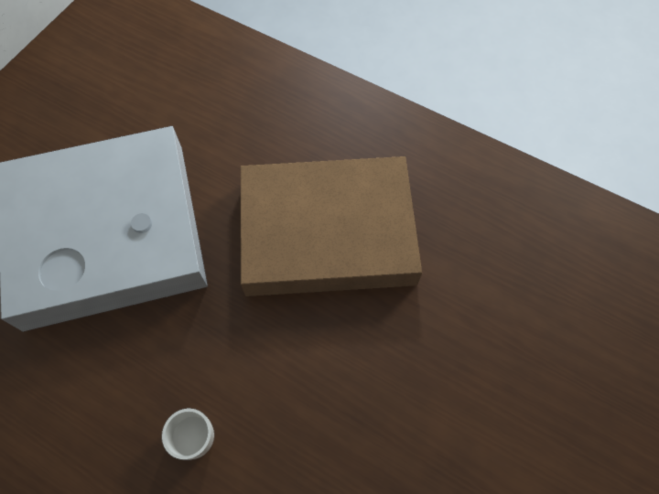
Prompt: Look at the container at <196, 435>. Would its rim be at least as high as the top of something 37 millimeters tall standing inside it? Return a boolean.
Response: False

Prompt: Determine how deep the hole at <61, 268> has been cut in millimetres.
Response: 5

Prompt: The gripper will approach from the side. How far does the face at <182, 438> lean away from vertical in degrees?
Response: 90

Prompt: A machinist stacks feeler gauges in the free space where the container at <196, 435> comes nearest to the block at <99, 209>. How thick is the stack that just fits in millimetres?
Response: 134

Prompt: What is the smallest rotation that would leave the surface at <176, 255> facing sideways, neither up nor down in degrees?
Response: 90

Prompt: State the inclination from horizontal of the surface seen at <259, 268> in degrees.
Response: 0

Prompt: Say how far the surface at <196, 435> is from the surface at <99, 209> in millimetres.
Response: 272

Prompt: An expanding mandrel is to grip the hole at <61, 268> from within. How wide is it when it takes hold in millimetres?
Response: 49

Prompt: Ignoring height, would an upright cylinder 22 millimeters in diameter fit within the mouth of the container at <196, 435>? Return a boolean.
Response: True

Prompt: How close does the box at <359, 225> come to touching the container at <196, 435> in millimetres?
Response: 134

